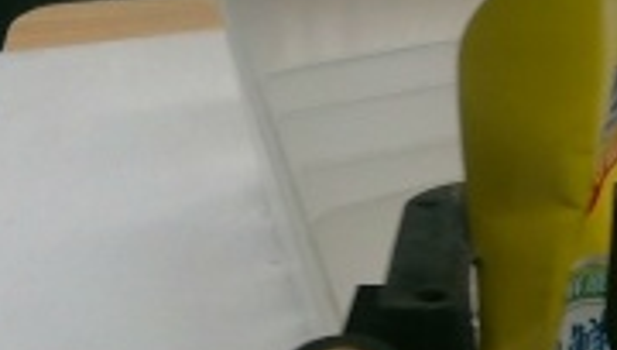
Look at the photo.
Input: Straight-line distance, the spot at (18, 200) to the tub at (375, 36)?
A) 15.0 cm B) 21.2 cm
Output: A
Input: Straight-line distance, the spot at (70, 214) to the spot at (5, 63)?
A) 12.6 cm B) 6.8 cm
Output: A
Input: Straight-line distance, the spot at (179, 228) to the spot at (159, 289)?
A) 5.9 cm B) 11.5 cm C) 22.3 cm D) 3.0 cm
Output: D
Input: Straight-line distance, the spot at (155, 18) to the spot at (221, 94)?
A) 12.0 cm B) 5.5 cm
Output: A
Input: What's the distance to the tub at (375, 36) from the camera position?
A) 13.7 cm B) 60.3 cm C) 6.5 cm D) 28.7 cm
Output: D
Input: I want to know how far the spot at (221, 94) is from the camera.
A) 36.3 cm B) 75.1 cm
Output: A
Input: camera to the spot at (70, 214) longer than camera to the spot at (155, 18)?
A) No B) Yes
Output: A
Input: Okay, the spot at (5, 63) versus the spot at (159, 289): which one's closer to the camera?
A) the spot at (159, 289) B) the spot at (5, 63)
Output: A
